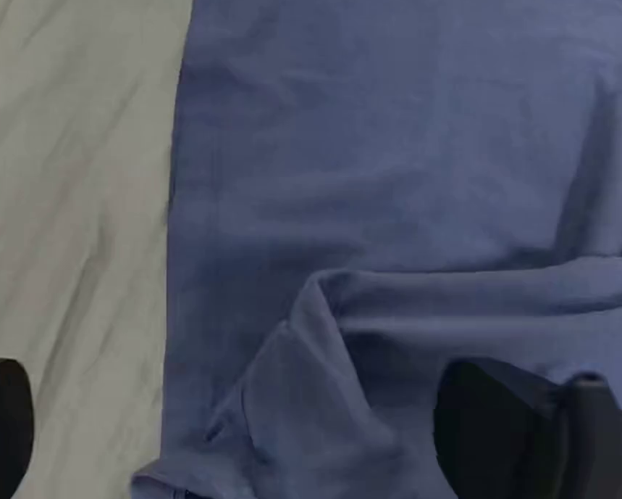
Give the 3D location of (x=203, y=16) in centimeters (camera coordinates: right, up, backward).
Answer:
(-5.9, 13.4, -20.5)

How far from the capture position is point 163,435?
0.138 metres

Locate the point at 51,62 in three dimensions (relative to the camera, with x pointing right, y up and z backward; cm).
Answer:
(-14.6, 10.4, -18.4)

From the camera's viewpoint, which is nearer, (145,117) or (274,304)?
(274,304)

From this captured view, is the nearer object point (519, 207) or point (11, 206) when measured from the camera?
point (11, 206)

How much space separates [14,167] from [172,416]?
139mm

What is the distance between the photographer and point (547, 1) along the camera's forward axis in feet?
0.836

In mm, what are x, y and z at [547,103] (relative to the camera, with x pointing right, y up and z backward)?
(145, 79, -214)

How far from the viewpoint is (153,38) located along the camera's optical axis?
19.6 cm

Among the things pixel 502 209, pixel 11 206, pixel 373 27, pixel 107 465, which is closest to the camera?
pixel 107 465

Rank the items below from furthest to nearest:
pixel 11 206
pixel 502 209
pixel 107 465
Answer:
pixel 502 209 > pixel 11 206 > pixel 107 465

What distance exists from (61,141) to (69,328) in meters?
0.092

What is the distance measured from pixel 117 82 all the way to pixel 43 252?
0.319 feet

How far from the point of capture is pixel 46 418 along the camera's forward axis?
13.1cm

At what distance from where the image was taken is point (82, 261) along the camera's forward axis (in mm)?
153

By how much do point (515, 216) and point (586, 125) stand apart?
0.095m

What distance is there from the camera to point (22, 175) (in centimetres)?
16.1

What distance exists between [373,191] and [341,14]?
0.117 metres

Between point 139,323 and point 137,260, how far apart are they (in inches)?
1.02

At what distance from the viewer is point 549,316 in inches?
6.26

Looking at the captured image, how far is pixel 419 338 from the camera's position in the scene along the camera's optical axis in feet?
0.500

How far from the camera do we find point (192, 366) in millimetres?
147

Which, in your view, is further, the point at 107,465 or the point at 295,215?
the point at 295,215
